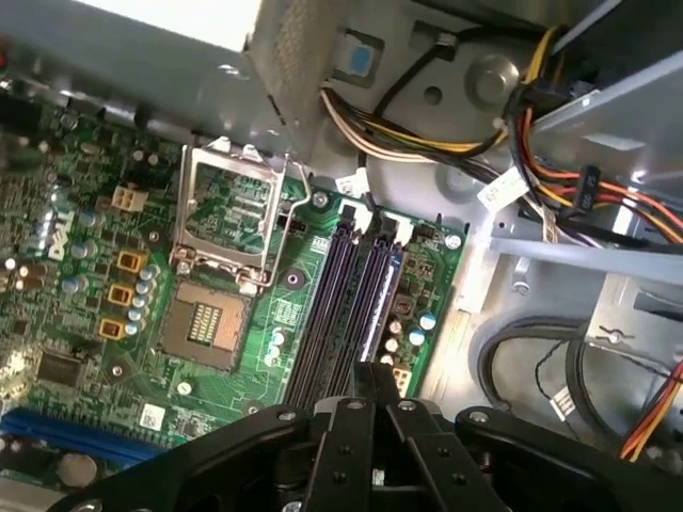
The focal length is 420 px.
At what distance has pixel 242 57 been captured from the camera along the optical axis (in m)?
0.076

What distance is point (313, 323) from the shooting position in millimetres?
218

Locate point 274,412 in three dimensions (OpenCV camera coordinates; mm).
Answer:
(-18, 40, 112)

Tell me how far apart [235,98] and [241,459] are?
90mm

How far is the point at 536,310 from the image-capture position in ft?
0.779

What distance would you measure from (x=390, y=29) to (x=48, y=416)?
27.4 cm

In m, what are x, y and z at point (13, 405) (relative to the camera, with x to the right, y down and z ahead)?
(-0.177, 0.078, 0.224)

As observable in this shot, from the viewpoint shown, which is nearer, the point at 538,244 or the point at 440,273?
the point at 538,244

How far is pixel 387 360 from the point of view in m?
0.213

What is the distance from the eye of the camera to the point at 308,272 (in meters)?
0.220

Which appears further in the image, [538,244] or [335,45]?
[335,45]

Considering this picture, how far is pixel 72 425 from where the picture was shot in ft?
0.733

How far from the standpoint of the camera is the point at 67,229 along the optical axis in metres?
0.215

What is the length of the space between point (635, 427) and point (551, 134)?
0.136 metres

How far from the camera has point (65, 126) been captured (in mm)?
210

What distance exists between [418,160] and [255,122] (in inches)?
4.32

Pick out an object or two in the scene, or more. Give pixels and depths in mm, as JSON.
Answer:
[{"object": "ram", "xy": [376, 321], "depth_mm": 205}]

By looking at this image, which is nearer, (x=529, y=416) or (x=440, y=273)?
(x=440, y=273)
